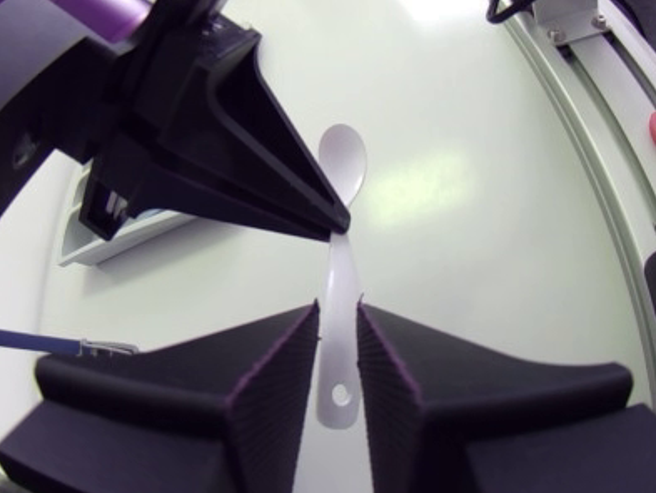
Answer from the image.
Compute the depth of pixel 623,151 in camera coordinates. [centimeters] About 16.6 cm
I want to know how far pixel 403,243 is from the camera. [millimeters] About 266 mm
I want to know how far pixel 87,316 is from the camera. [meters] About 0.480 m
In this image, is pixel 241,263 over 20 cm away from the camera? Yes
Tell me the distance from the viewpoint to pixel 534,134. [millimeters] About 235 mm
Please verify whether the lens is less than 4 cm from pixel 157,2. No
